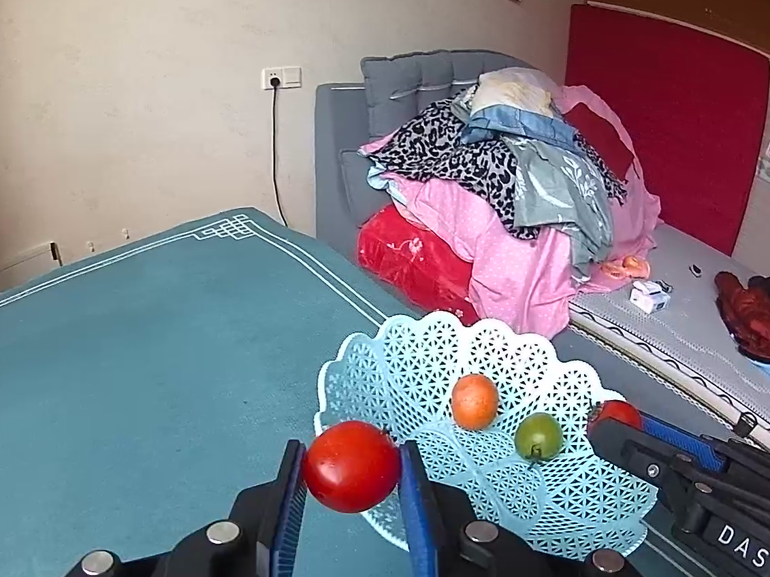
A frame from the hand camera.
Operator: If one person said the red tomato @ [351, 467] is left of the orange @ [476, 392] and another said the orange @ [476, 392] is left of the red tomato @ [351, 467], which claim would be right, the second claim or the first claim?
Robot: The first claim.
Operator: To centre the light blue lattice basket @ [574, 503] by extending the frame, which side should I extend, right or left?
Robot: Right.
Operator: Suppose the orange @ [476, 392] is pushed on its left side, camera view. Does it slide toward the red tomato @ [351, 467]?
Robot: No.
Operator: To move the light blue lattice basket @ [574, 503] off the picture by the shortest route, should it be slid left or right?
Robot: Right.
